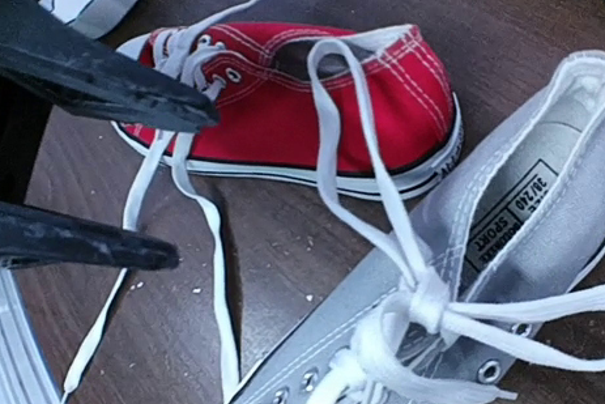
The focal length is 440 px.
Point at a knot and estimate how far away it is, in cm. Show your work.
Position in the image: (430, 300)
Edge pixels: (420, 325), (439, 276)
Size in the image = sqrt((439 - 420)**2 + (325 - 276)**2) = 53 px
Actual size ~ 1.3 cm
Depth = focal length * actual size / size in the image = 440 * 1.3 / 53 = 10.8 cm
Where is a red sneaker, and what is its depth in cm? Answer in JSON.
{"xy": [264, 139], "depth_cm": 20.6}
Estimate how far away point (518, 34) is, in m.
0.201
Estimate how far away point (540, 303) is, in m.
0.106
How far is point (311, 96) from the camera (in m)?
0.191
